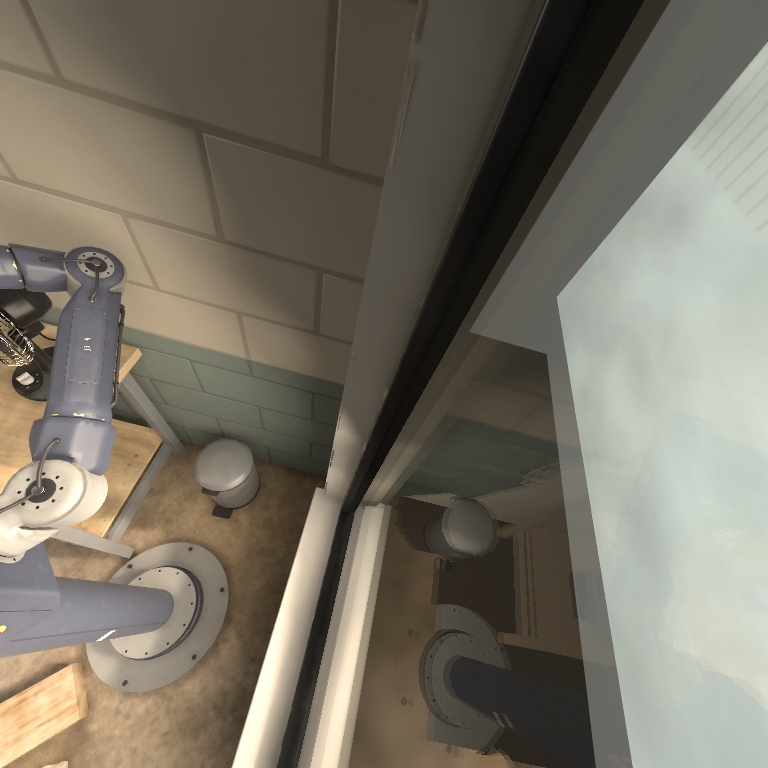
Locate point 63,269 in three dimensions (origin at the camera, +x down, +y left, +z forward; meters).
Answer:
(-0.225, 0.629, 0.669)

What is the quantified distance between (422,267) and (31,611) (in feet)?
2.893

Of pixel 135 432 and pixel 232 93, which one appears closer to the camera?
pixel 232 93

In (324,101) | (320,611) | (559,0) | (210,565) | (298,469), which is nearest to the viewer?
(559,0)

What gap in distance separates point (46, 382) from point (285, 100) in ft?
3.606

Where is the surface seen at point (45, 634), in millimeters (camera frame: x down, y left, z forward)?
(538, 728, 732)

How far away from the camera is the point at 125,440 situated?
1636mm

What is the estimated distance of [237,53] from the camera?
1.619 ft

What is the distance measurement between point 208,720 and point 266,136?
1.999m

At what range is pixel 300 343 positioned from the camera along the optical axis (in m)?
1.013

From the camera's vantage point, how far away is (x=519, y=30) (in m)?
0.269

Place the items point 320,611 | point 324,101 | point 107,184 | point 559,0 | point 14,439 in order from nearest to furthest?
point 559,0 → point 324,101 → point 107,184 → point 14,439 → point 320,611

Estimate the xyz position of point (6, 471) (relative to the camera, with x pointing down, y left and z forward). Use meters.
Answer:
(0.236, 1.017, 0.917)

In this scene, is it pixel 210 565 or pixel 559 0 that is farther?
pixel 210 565

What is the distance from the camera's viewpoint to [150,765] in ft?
4.174

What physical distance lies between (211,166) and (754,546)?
7.421ft

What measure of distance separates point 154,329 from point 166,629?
3.982 feet

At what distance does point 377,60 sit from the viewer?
18.56 inches

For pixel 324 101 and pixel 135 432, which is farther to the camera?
pixel 135 432

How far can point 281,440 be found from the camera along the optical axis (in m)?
1.651

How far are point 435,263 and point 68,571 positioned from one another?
2.089 m

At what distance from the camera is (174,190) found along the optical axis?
27.00 inches

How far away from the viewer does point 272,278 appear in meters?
0.827
